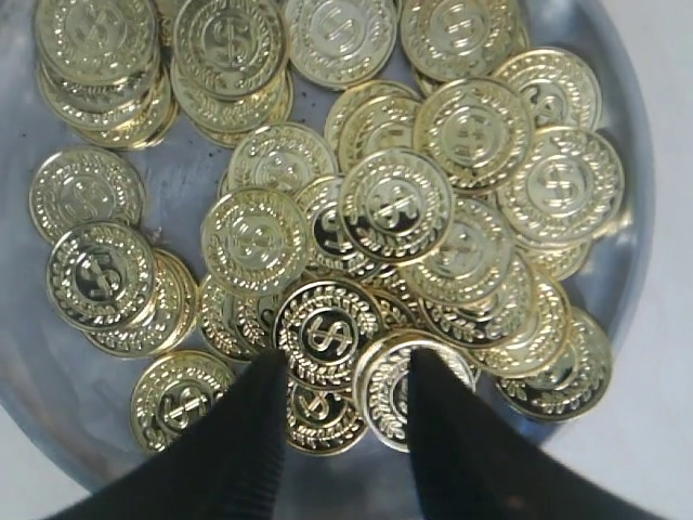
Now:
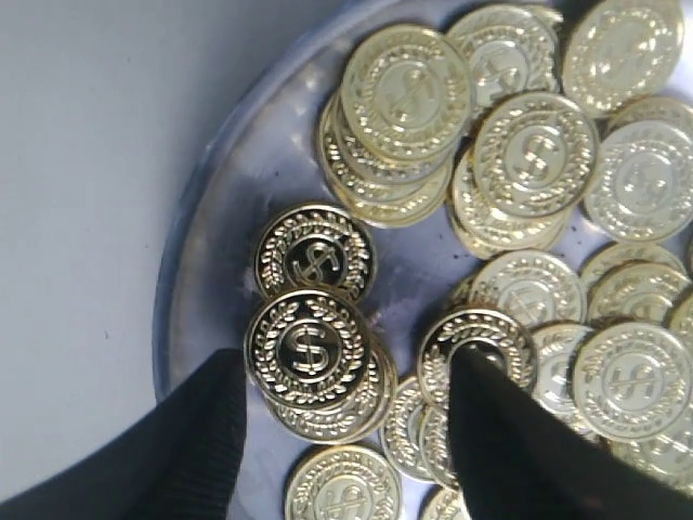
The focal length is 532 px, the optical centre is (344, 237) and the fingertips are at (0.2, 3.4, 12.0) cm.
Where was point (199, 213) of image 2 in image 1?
out of view
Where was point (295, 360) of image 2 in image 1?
[91, 288]
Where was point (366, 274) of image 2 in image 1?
[134, 195]
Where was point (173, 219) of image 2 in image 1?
out of view
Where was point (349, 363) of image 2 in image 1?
[138, 276]
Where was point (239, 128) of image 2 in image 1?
out of view
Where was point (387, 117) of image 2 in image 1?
[82, 50]
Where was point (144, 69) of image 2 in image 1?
out of view
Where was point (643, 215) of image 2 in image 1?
[350, 55]
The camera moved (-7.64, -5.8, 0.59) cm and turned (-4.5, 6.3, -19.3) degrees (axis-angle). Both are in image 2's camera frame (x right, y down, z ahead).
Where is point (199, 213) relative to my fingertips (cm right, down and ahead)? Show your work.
Same point in image 1: out of view, so can't triangulate
Depth ≈ 13.4 cm
Right of the camera = (x - centre x) * depth / focal length = (199 - 344) * 13.4 / 532 = -3.7 cm
Down from the camera = (y - centre y) * depth / focal length = (213 - 237) * 13.4 / 532 = -0.6 cm
Offset = (right, down, depth) - fingertips = (-3.7, -0.6, 13.4) - (0.2, 3.4, 12.0) = (-3.9, -4.0, 1.4) cm
Would closing now pinch that exact spot? no
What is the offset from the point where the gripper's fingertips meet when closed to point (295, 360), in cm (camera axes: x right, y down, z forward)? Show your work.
Same point in image 1: (91, 288)
Lens distortion: small
Without the rotation = (91, 288) rotated by (4.5, -6.3, 19.3) degrees = (20, 147)
Parallax in x = 20 - 295 = -275 px
Pixels from centre = 20 - 344 = -324 px
Depth = (focal length * move right - pixels from centre * move ahead) / parallax = (532 * (-7.64) - (-324) * 0.59) / (-275) = (-4064.48 - (-191.16)) / (-275) = -3873.32 / (-275) = 14.1 cm
Right of the camera = (x - centre x) * depth / focal length = (295 - 344) * 14.1 / 532 = -1.3 cm
Down from the camera = (y - centre y) * depth / focal length = (360 - 237) * 14.1 / 532 = 3.3 cm
Offset = (right, down, depth) - fingertips = (-1.3, 3.3, 14.1) - (0.2, 3.4, 12.0) = (-1.5, -0.1, 2.1) cm
Would closing now pinch that exact spot? no
